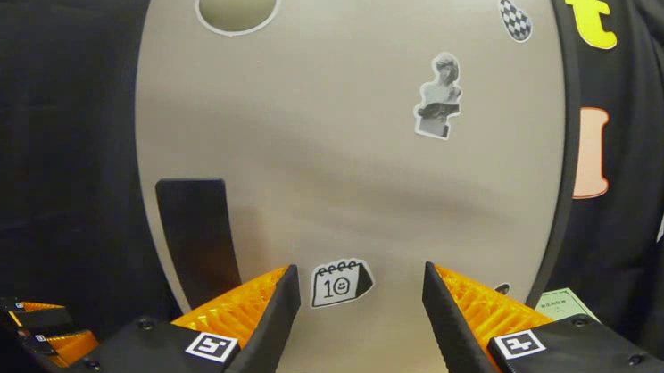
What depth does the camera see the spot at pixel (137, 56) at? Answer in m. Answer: Estimated at 0.115 metres.
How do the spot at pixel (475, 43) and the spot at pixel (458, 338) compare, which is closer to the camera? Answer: Closer: the spot at pixel (458, 338)
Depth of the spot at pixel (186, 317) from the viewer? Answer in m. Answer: Close to 0.095 metres.
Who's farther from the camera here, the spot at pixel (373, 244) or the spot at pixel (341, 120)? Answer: the spot at pixel (373, 244)
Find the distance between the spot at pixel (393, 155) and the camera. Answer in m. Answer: The camera is 0.167 metres from the spot at pixel (393, 155).
